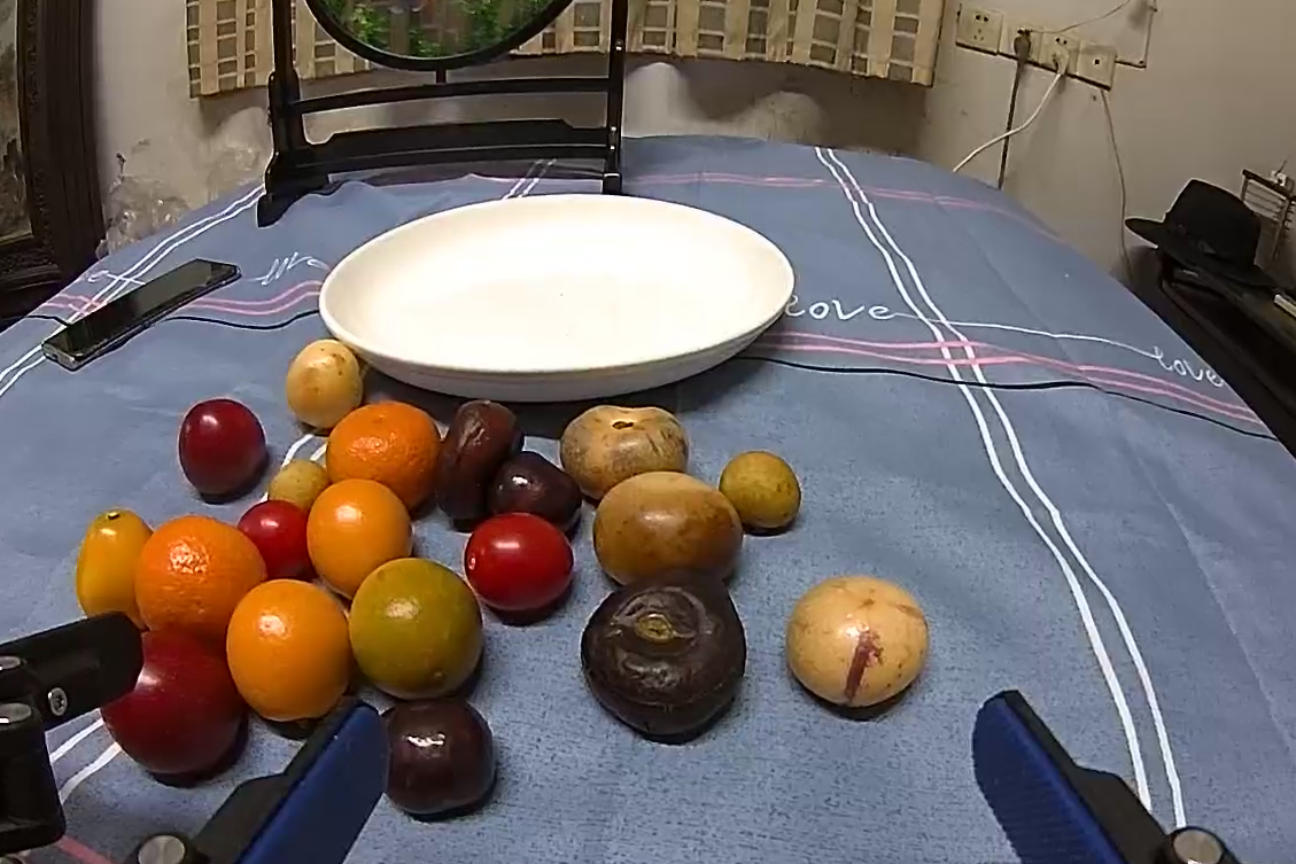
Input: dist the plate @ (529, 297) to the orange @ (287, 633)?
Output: 27.3cm
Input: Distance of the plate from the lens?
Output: Approximately 38.7cm.
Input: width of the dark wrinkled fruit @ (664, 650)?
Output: roughly 4.3cm
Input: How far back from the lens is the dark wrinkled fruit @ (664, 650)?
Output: The dark wrinkled fruit @ (664, 650) sits about 17.9cm away.
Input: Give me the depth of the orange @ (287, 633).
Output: Approximately 16.0cm.
